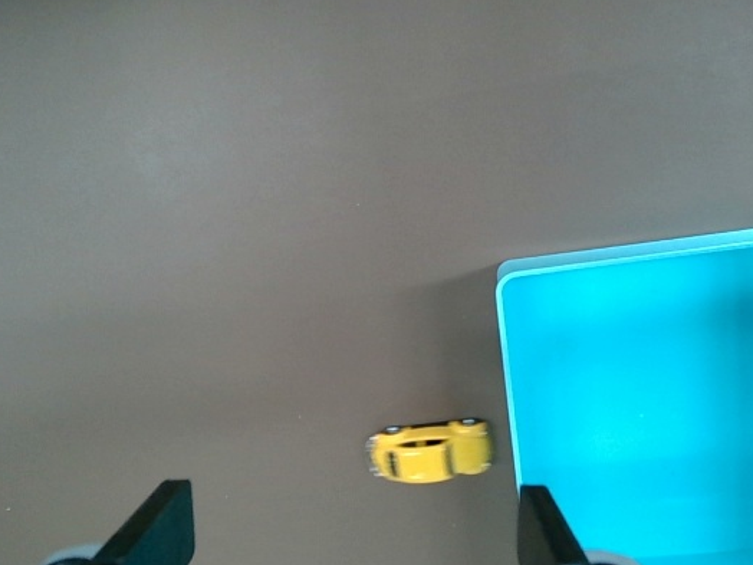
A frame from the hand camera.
### Does hugging the left side of the frame give less or more clearance from the turquoise bin located at x=678, y=370 than hugging the right side?
more

### To shove the turquoise bin located at x=678, y=370 toward the middle of the image, which side of it do you press on, left or right?
right

